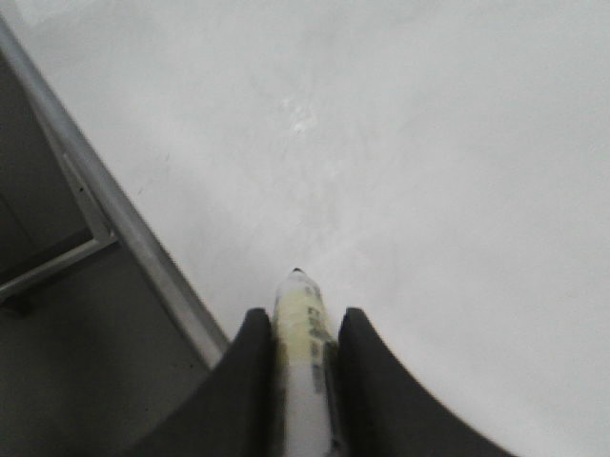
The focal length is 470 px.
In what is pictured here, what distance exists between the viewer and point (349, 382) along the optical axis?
0.288 feet

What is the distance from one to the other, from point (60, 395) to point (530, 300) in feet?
3.954

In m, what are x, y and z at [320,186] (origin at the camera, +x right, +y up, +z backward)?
(0.006, 0.017, -0.243)

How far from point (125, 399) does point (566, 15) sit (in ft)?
3.808

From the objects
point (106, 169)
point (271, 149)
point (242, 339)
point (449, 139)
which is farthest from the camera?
point (106, 169)

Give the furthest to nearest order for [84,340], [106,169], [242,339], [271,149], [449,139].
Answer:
[84,340], [106,169], [271,149], [449,139], [242,339]

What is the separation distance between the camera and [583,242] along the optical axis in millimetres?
183

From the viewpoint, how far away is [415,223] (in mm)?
215

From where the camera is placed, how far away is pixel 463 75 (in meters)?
0.209

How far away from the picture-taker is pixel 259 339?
0.096m

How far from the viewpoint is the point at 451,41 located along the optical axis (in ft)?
0.700

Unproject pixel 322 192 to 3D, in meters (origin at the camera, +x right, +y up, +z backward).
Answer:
(0.007, 0.013, -0.242)

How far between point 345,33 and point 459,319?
15.2 cm

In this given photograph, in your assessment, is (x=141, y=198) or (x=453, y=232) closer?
(x=453, y=232)

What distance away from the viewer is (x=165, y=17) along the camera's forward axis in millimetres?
317

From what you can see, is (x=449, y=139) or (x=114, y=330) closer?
(x=449, y=139)

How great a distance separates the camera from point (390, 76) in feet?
0.744

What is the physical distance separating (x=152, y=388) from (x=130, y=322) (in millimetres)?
180

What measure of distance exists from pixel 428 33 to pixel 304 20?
7.2 cm

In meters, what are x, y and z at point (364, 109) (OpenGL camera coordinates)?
(0.028, 0.054, -0.233)

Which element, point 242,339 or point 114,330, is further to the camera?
point 114,330

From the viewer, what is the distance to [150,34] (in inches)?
12.79

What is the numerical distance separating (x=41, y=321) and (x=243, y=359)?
4.359 ft
